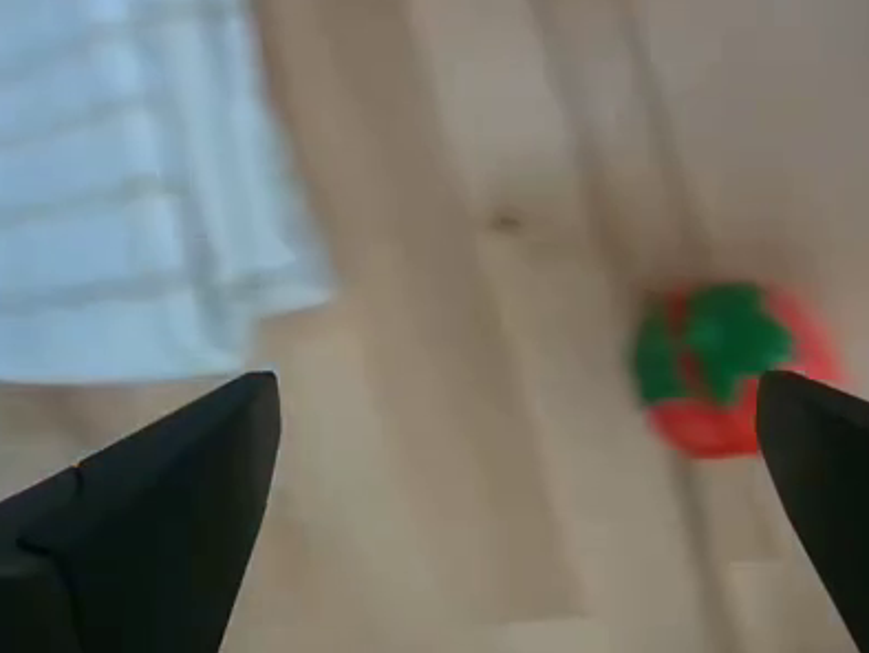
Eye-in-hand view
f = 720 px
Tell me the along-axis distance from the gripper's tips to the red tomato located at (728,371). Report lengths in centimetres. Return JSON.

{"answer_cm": 4.2}

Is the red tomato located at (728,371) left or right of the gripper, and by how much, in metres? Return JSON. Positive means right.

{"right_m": 0.045}

